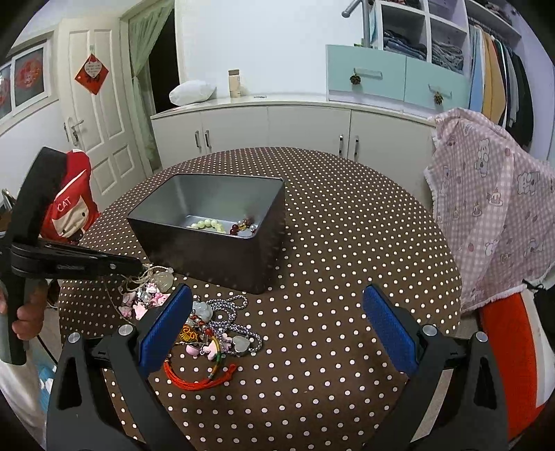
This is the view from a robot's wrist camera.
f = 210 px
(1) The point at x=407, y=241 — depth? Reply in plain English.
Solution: Looks like 22.3 cm.
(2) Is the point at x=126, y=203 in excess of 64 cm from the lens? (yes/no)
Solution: no
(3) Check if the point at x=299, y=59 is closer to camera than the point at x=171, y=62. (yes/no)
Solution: yes
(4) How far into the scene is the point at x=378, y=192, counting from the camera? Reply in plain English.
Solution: It's roughly 31.5 cm from the lens.
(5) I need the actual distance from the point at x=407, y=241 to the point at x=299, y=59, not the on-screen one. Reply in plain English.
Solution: Around 134.1 cm.
